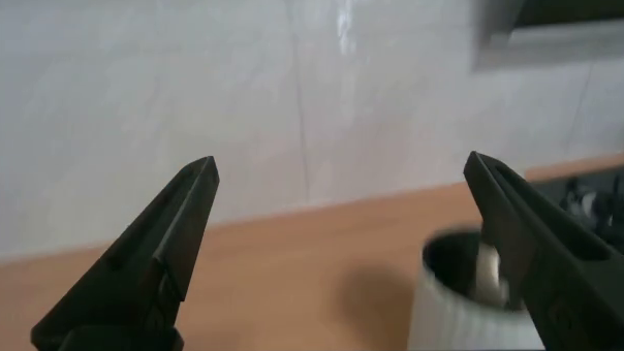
Estimate the camera's range to point (475, 289). Roughly is fine.
Point (475, 289) sits about 13 in away.

Estimate the camera's range to the handle at (491, 272). Roughly is fine.
The handle at (491, 272) sits about 13 in away.

Estimate the camera's range to point (304, 266). Roughly is fine.
Point (304, 266) sits about 25 in away.

Estimate the camera's range to point (110, 154). Roughly is fine.
Point (110, 154) sits about 27 in away.

Estimate the camera's range to the holder at (455, 307). Roughly is fine.
The holder at (455, 307) sits about 12 in away.

Estimate the camera's range to point (130, 10). Roughly is fine.
Point (130, 10) sits about 23 in away.

please estimate depth for point (87, 220)
Roughly is fine.
I'd say 29 in.

What's the depth of point (146, 14) in this frame? Roughly is fine.
Around 23 in.

